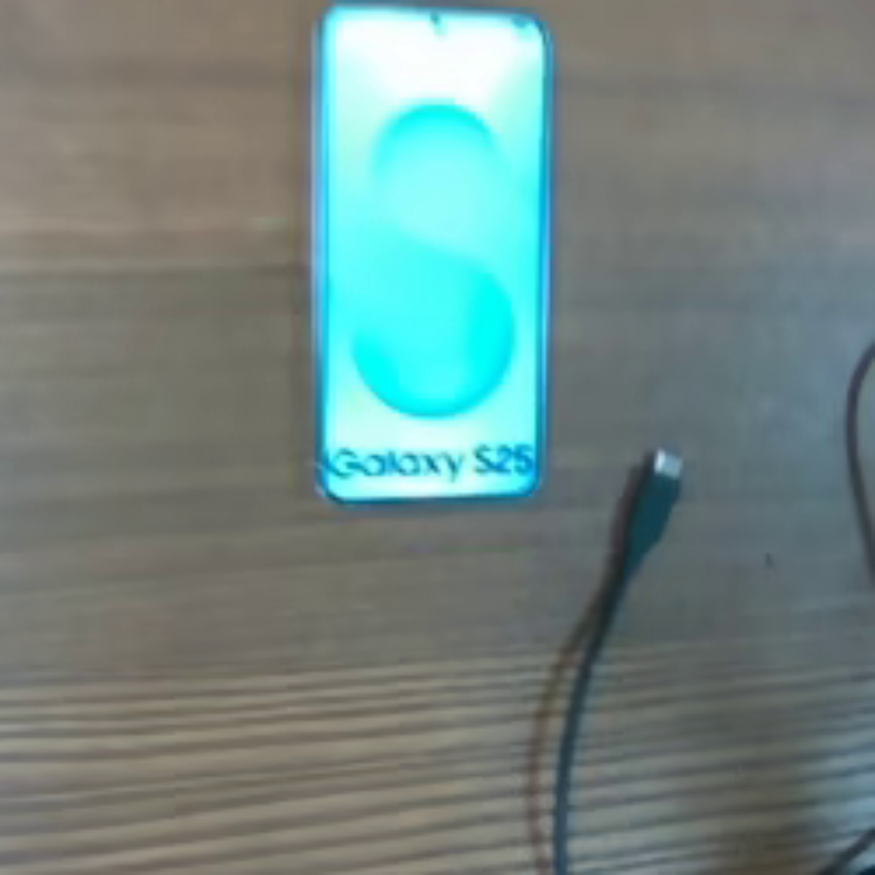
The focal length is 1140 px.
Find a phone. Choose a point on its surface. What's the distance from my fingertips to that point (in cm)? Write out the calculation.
Where the fingertips would meet: pixel (390, 803), depth ≈ 9.5 cm
Phone: pixel (435, 78), depth ≈ 33.3 cm
Ahead = object depth - fingertip depth = 33.3 - 9.5 = 23.8 cm
Right of the fingertips ≈ 1.1 cm
Down from the fingertips ≈ -12.9 cm
Straight-line distance = √(ahead² + right² + down²) = √(23.8² + 1.1² + (-12.9)²) = 27.1 cm
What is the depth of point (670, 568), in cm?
37.8
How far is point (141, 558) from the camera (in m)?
0.334
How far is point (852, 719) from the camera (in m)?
0.402
